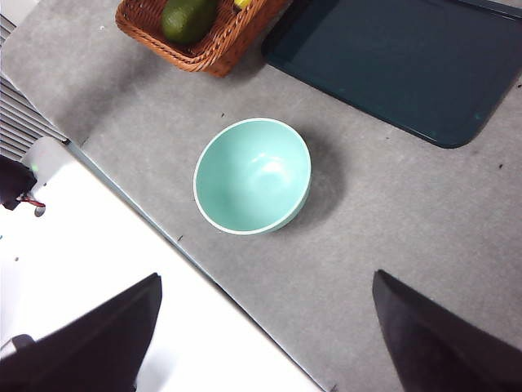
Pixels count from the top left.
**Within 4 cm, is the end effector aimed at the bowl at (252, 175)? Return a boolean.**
false

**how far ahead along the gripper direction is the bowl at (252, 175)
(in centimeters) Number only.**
28.0

